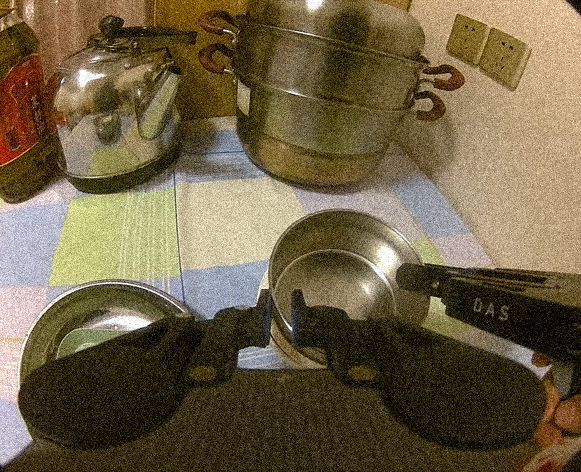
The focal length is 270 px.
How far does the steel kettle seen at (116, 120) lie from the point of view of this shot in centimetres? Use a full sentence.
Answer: The steel kettle seen at (116, 120) sits 28.3 centimetres from the camera.
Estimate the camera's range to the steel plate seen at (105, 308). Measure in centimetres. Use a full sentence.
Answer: The distance from the camera to the steel plate seen at (105, 308) is 21.9 centimetres.
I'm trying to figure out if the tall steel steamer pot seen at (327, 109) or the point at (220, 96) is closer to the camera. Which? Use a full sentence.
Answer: Looking at the tall steel steamer pot seen at (327, 109) and the point at (220, 96), what sits nearer the lens is the tall steel steamer pot seen at (327, 109).
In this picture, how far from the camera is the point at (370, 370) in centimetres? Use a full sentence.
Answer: The point at (370, 370) sits 6.0 centimetres from the camera.
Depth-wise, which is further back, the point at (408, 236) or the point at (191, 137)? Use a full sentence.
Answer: Between the point at (191, 137) and the point at (408, 236), the one that lies farther from the camera is the point at (191, 137).
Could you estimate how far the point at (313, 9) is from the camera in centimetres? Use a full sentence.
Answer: The picture puts the point at (313, 9) at a depth of 22.2 centimetres.
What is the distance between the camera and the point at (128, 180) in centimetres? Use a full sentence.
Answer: Measured from the camera, the point at (128, 180) is 34.1 centimetres away.
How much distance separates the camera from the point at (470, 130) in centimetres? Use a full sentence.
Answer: Relative to the camera, the point at (470, 130) sits at a depth of 38.0 centimetres.
